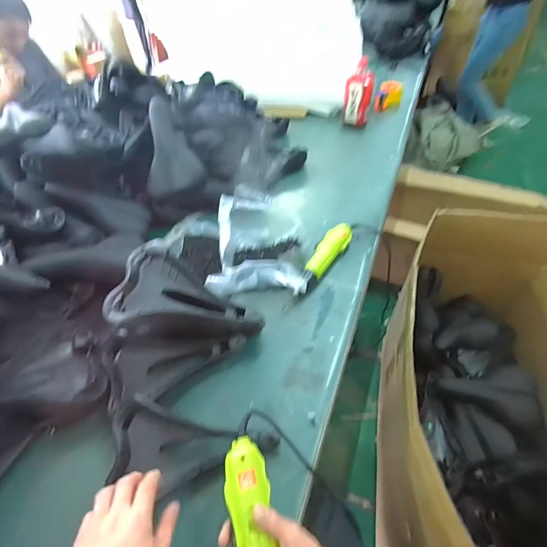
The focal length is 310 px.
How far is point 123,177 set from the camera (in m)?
0.91

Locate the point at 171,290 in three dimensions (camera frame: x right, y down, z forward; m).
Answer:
(-0.179, 0.030, 0.551)

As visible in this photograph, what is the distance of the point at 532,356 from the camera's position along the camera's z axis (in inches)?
40.46

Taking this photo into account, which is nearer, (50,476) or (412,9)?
(50,476)

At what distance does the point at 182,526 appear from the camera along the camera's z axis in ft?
1.39

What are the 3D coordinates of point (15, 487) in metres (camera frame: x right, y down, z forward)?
(-0.395, 0.328, 0.480)

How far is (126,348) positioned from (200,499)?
0.27 metres

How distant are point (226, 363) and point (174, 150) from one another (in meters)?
0.56

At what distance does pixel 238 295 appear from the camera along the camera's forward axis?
694mm

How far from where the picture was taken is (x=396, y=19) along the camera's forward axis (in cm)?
177.7

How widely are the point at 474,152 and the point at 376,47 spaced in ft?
3.73

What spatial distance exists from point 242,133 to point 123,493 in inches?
40.73

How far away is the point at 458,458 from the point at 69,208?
1170 mm

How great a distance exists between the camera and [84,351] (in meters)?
0.57

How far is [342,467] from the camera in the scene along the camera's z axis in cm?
106.9

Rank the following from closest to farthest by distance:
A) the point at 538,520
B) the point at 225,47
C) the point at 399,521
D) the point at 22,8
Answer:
the point at 399,521
the point at 538,520
the point at 22,8
the point at 225,47

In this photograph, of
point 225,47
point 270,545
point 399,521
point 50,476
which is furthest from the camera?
point 225,47

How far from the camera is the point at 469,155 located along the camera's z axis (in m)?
2.33

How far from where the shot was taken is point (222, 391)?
56.0 cm

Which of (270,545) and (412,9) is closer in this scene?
(270,545)

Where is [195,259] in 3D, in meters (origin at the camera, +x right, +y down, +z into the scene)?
(-0.184, -0.034, 0.746)

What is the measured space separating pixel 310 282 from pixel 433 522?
1.443 feet

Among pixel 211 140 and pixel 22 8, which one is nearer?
pixel 211 140
